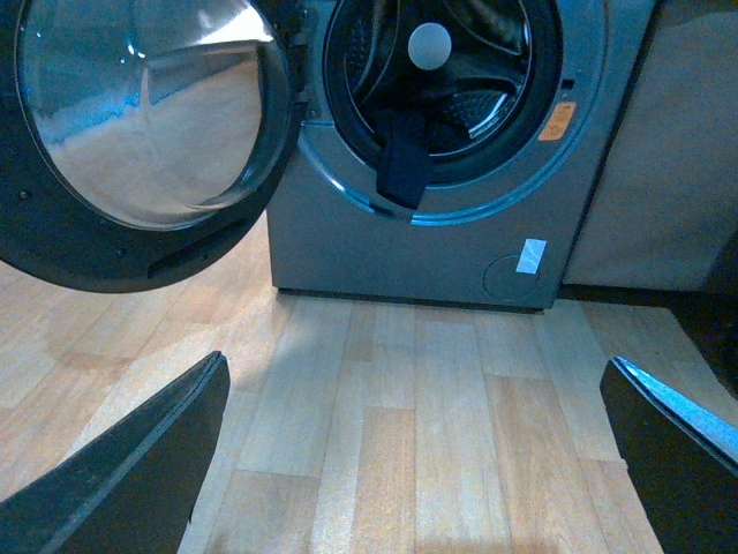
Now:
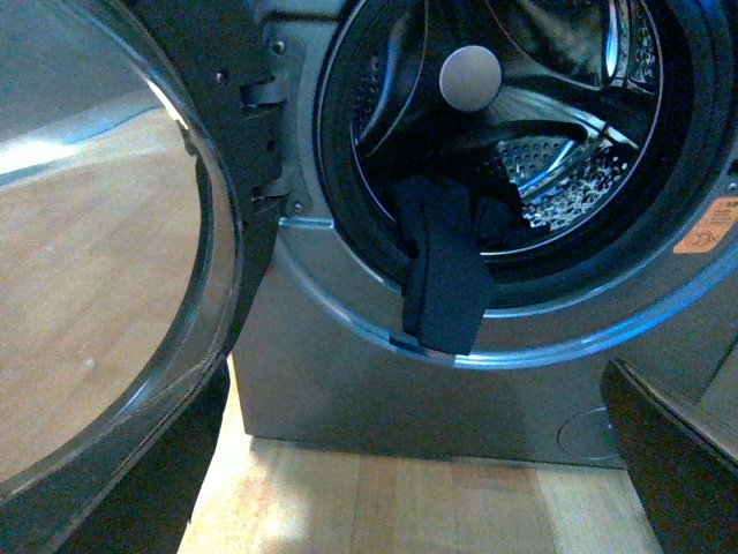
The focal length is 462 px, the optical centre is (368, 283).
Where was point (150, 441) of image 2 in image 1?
on the gripper
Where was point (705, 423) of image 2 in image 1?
on the gripper
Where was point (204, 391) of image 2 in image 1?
on the gripper
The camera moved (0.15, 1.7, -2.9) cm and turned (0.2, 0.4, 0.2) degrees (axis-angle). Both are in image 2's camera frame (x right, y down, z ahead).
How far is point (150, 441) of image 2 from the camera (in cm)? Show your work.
In image 1: it moves with the camera, so can't triangulate
Depth ≈ 7.1 cm
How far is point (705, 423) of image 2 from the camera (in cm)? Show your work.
In image 1: it moves with the camera, so can't triangulate
Depth ≈ 7.5 cm
